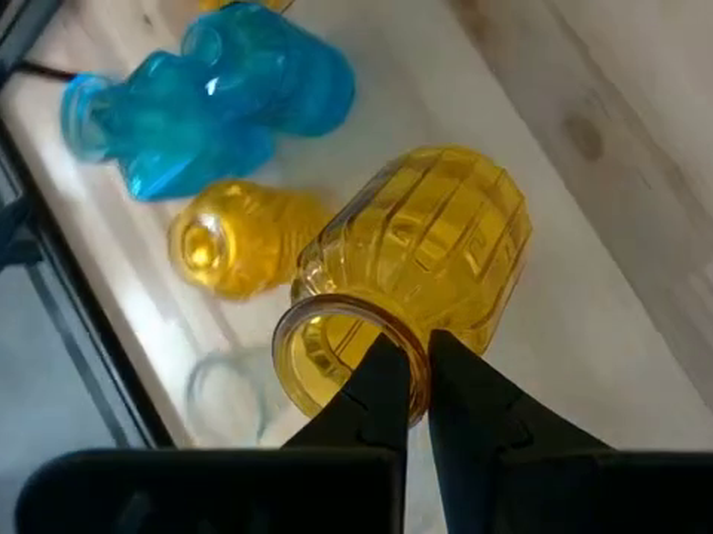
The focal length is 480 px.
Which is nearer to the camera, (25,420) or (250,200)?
(250,200)

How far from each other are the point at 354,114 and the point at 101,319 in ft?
1.210

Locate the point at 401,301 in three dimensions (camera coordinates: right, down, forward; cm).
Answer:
(1.0, 0.8, 10.9)

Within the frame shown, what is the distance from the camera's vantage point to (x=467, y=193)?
5.71 inches

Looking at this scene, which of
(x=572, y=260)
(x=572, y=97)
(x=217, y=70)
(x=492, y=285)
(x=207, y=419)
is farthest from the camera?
(x=207, y=419)

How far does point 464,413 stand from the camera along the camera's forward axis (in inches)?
2.75

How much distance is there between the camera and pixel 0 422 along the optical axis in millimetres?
2288

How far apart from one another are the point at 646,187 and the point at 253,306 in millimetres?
321

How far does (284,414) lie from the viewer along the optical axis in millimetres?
437

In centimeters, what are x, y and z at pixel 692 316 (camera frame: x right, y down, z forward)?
(20.9, 3.1, 28.8)

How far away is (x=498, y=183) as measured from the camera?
0.519 ft

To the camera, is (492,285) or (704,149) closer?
(492,285)

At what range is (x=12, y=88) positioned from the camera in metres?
0.541

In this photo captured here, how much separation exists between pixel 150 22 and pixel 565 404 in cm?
46.7

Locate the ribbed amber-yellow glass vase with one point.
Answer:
(410, 282)

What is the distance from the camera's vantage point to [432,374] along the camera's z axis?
87 millimetres

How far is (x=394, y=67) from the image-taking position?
30.5 cm

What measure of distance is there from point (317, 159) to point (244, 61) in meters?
0.107
